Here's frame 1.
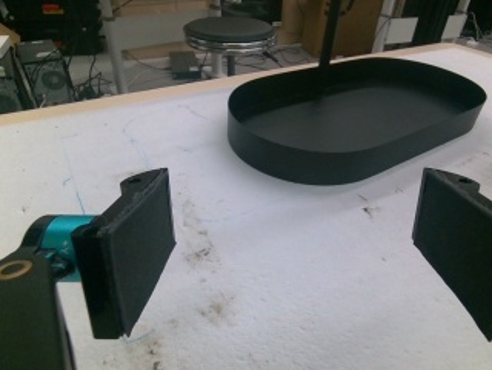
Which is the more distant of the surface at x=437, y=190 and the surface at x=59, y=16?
the surface at x=59, y=16
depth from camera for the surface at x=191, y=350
approximately 157 millimetres
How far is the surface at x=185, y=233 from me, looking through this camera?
approximately 217 millimetres
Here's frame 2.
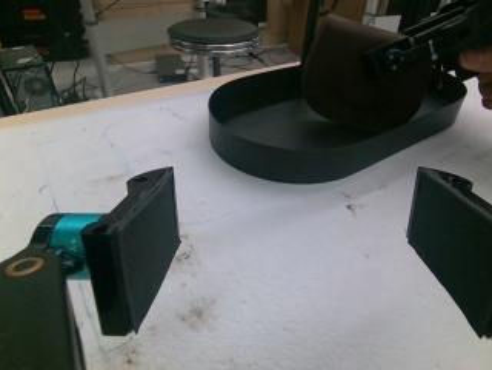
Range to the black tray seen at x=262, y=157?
approximately 252 millimetres
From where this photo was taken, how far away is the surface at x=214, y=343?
approximately 158 millimetres
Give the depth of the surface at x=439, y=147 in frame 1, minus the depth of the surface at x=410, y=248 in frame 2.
111 millimetres
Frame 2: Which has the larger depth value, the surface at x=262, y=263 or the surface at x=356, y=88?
the surface at x=356, y=88
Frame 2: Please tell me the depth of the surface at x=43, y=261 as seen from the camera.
approximately 66 millimetres
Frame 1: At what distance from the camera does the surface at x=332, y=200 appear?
approximately 248 millimetres
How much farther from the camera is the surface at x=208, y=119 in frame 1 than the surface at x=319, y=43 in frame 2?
68 millimetres
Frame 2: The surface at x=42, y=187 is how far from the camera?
approximately 254 millimetres
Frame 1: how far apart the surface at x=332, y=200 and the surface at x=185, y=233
approximately 110 millimetres
